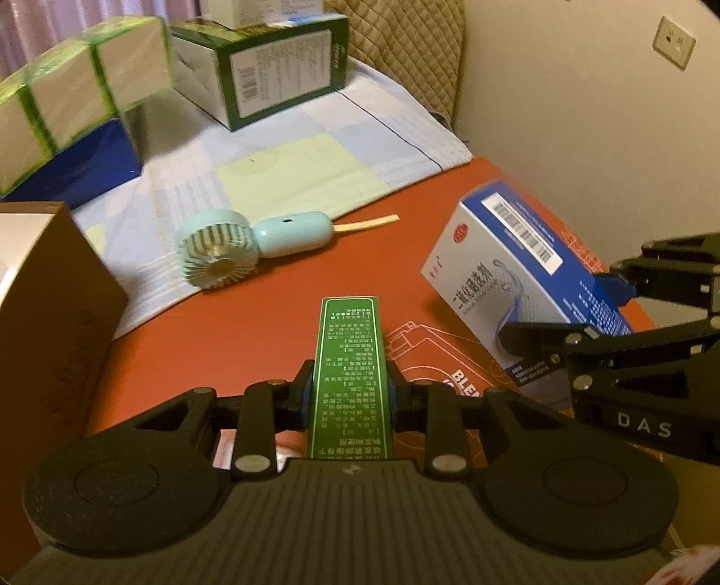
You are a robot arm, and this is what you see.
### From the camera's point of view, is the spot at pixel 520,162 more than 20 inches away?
Yes

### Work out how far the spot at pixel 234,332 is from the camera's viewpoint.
The camera is 9.5 inches from the spot at pixel 234,332.

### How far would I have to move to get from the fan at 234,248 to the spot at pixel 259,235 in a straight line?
It comes to 1.0 inches.

